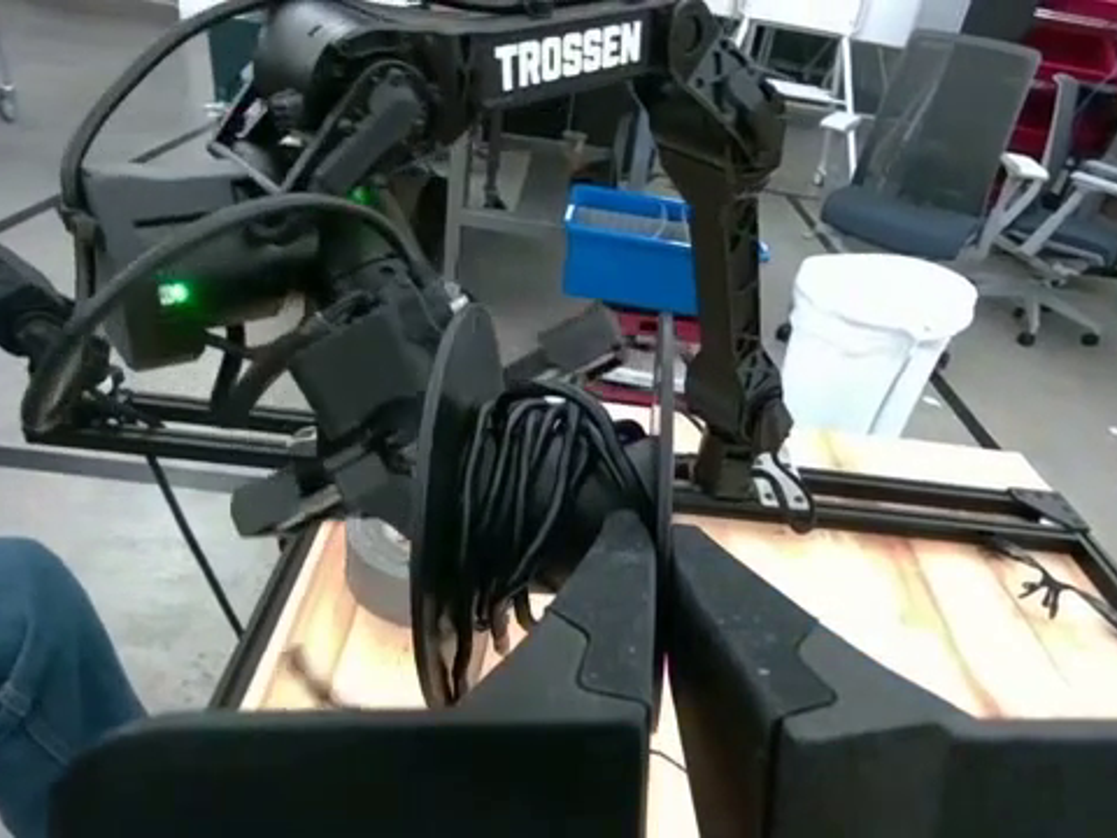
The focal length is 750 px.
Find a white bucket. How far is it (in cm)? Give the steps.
Position in the image: (878, 345)
Endpoints: (790, 332), (942, 356)
Apparent span = √((942 − 790)² + (356 − 332)²) = 154 px
Physical span ≈ 38.0 cm
Depth = focal length × physical span ÷ apparent span = 750 × 38.0 ÷ 154 = 185.1 cm
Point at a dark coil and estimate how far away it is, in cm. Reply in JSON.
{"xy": [517, 503], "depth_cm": 12.3}
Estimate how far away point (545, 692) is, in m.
0.060
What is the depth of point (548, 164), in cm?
323.1
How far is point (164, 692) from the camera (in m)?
1.329
